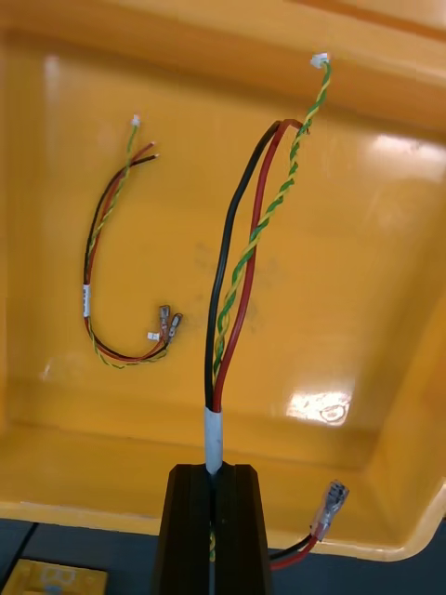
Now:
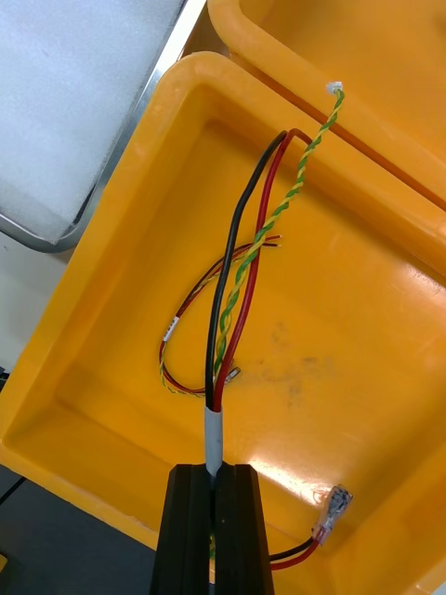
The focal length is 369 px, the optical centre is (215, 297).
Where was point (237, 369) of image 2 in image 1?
[178, 315]
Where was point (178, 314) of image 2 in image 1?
[86, 282]
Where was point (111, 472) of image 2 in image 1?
[90, 475]
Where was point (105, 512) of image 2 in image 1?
[92, 519]
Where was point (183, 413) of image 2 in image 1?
[146, 384]
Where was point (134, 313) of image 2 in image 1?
[40, 300]
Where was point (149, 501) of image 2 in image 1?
[141, 489]
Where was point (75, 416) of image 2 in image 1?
[38, 432]
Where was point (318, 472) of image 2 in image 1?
[316, 390]
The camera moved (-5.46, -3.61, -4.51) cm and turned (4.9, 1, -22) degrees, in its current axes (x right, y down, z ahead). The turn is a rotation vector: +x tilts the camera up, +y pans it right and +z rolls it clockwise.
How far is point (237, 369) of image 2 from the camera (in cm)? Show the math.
In image 1: (178, 315)
Lens distortion: small
Corrected for the turn = (178, 315) rotated by (-4.9, -1, 22) degrees = (161, 330)
Disparity in x = 161 - 237 = -76 px
Pixels from centre = 161 - 215 = -54 px
Depth = (focal length × move right - pixels from centre × move ahead) / disparity = (369 × (-5.46) - (-54) × (-4.51)) / (-76) = (-2014.74 - 243.54) / (-76) = -2258.28 / (-76) = 29.7 cm
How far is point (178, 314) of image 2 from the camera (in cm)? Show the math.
In image 1: (86, 282)
Lens distortion: small
Corrected for the turn = (86, 282) rotated by (-4.9, -1, 22) degrees = (89, 264)
Disparity in x = 89 - 178 = -89 px
Pixels from centre = 89 - 215 = -126 px
Depth = (focal length × move right - pixels from centre × move ahead) / disparity = (369 × (-5.46) - (-126) × (-4.51)) / (-89) = (-2014.74 - 568.26) / (-89) = -2583 / (-89) = 29.0 cm
